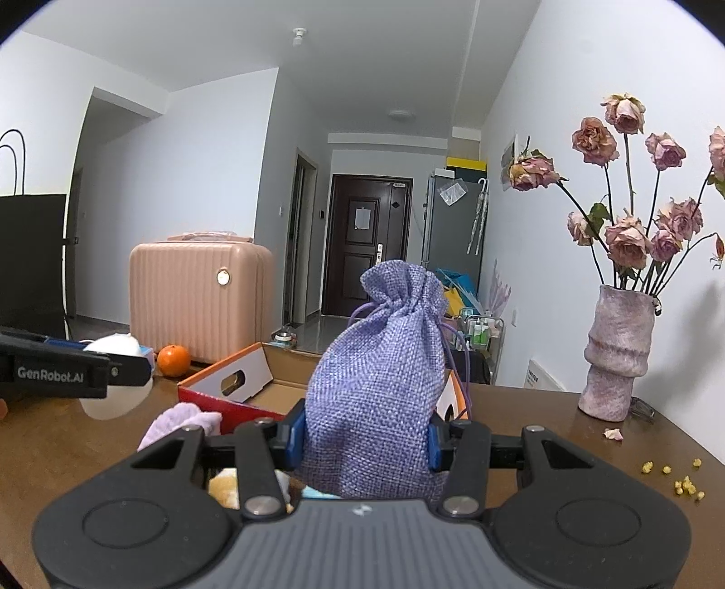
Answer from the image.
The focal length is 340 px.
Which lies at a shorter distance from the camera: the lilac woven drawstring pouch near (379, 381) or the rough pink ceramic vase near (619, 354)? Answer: lilac woven drawstring pouch
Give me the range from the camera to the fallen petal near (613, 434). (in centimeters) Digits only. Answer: 42.1
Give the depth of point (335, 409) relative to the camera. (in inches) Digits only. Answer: 4.5
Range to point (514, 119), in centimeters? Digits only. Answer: 186.2
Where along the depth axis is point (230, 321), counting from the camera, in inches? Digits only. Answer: 22.3
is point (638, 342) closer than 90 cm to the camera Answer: yep
